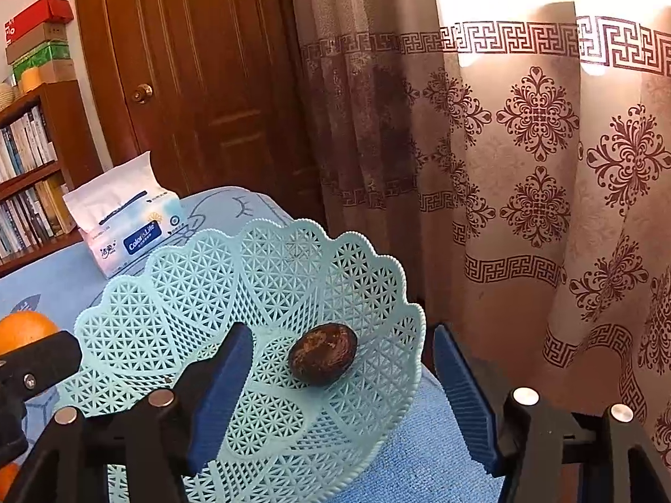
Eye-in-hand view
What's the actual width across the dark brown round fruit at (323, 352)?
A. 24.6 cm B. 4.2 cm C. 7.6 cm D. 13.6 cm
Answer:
B.
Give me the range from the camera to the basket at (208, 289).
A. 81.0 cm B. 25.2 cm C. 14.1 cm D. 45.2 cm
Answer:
B.
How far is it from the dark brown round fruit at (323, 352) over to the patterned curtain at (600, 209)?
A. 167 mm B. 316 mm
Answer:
B.
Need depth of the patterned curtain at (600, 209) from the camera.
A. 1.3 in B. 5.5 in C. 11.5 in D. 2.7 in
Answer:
C.
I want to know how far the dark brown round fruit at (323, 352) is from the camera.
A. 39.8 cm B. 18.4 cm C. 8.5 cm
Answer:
B.
